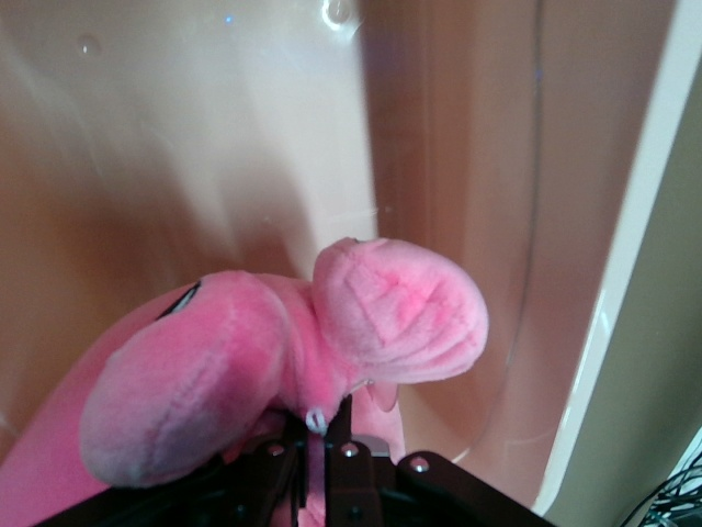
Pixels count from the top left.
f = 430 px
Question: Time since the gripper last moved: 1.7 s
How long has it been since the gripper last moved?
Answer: 1.7 s

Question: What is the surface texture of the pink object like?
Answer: It looks soft and fuzzy, like short plush fur.

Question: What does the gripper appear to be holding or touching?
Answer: a pink plush toy

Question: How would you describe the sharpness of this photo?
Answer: slightly soft and grainy

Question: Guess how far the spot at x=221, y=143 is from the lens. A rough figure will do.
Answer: 22 centimeters.

